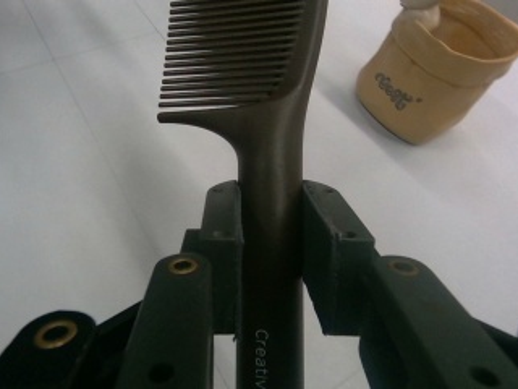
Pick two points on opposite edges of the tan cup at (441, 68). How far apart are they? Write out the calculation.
Actual size ≈ 7.4 cm
Edges: (393, 22), (475, 101)
Size in the image = √((475 - 393)² + (101 - 22)²) = 114 px
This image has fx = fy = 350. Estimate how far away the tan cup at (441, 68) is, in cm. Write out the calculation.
Distance from the camera = focal length · actual size / size in the image = 350 · 7.4 / 114 = 22.7 cm
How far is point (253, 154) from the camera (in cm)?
8.9
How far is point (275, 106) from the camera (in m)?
0.087
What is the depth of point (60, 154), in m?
0.236
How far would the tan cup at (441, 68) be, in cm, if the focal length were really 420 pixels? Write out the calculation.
Distance from the camera = focal length · actual size / size in the image = 420 · 7.4 / 114 = 27.3 cm
